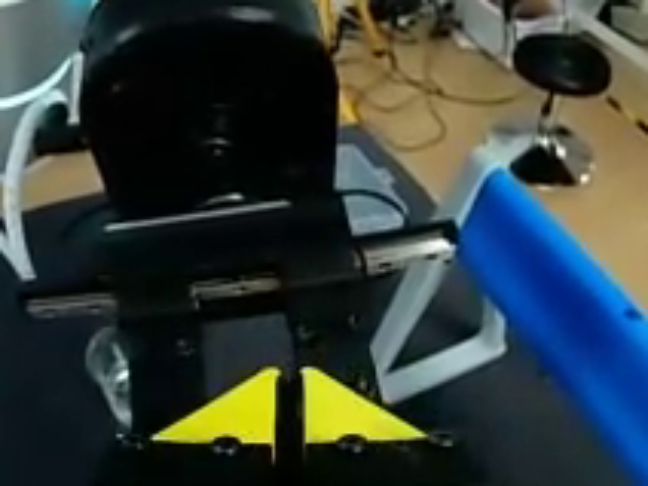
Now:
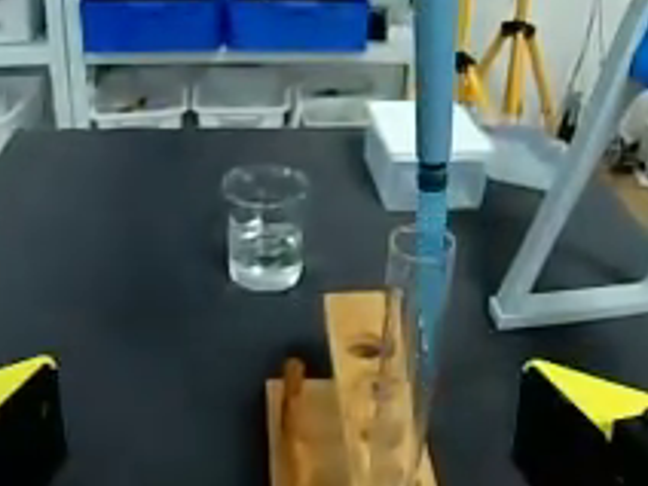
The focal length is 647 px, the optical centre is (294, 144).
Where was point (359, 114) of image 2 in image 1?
hidden
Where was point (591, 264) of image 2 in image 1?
[427, 316]
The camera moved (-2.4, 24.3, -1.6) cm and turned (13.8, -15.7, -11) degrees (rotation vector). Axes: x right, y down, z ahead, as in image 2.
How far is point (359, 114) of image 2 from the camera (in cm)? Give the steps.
In image 1: hidden, so can't triangulate
Estimated depth ≈ 224.5 cm
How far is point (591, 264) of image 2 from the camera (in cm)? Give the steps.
In image 1: (427, 316)
Lens distortion: too large to triangulate
Estimated depth ≈ 52.9 cm
